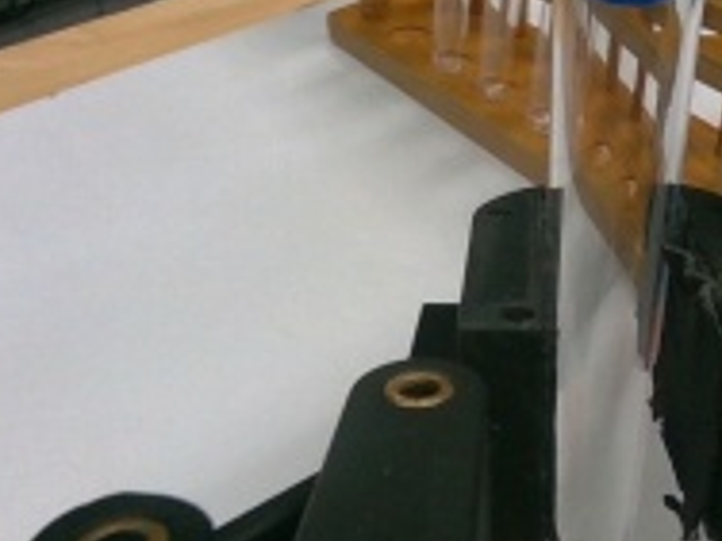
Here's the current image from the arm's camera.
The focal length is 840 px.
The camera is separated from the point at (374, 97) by 0.374 meters.
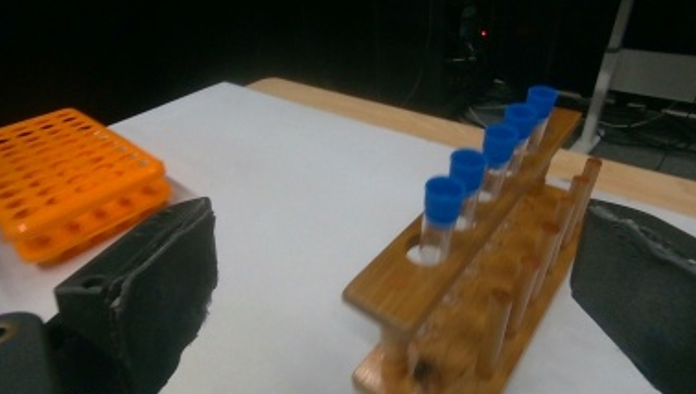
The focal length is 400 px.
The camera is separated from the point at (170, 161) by 0.467 meters.
